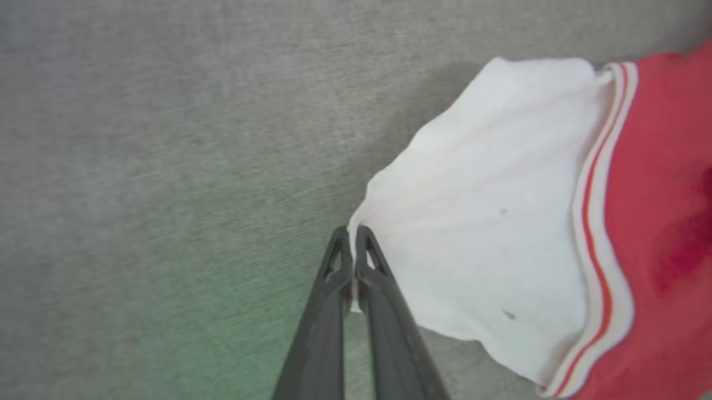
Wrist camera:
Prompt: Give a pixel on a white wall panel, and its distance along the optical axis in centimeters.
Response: I can't see the white wall panel here.

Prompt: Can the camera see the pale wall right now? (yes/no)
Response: No.

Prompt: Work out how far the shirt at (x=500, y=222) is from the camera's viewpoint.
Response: 11.6 cm.

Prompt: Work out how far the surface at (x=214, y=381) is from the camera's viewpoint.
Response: 10.5 cm.

